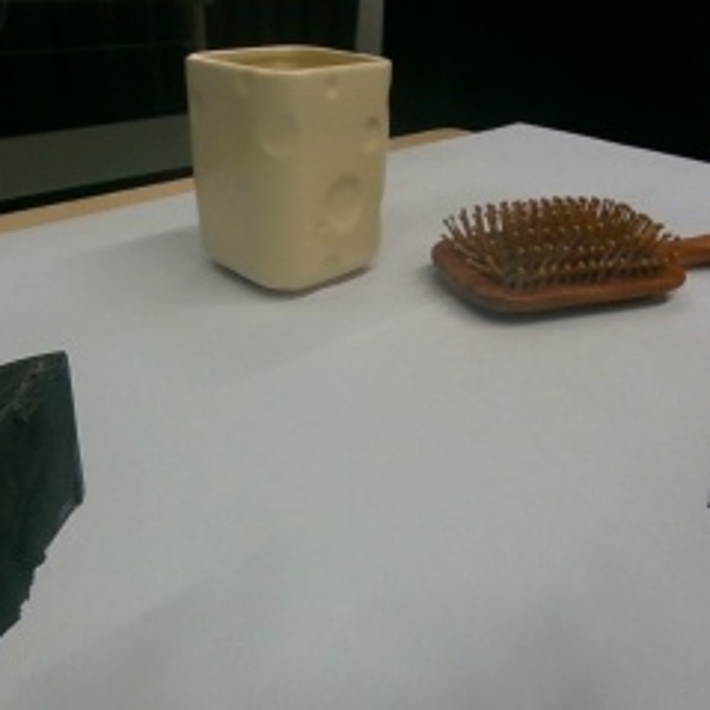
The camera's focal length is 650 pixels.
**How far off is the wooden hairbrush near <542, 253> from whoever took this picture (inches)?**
Maybe 13.0 inches.

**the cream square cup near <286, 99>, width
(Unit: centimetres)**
Close to 9.9 centimetres.

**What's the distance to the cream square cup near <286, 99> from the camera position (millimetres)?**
The depth is 285 millimetres.

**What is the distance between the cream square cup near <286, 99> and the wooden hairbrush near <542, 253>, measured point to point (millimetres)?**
Around 149 millimetres.

